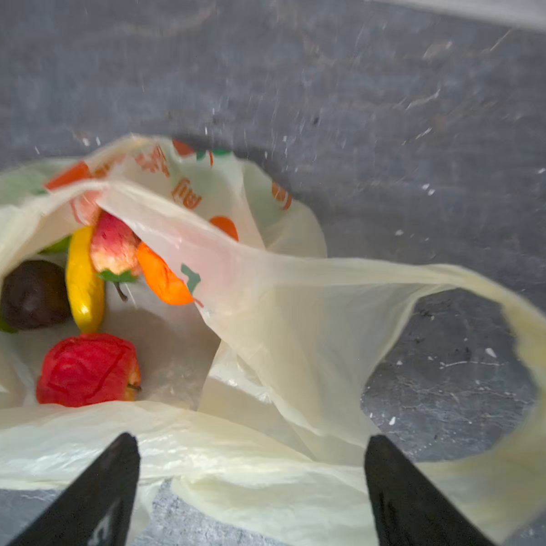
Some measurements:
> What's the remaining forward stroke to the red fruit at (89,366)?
11.0 cm
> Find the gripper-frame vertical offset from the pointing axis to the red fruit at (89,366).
down 7.0 cm
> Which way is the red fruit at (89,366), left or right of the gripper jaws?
left
